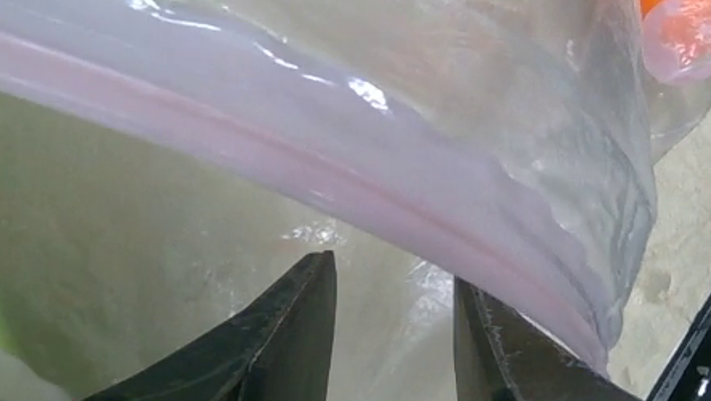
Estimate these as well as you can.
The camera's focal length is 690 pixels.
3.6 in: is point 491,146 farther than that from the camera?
yes
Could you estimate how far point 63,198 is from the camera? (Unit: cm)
approximately 18.8 cm
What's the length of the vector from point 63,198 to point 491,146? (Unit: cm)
approximately 12.1 cm
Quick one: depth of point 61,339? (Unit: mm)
approximately 191 mm
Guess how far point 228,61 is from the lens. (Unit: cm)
approximately 18.4 cm
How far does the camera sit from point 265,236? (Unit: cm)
approximately 19.6 cm
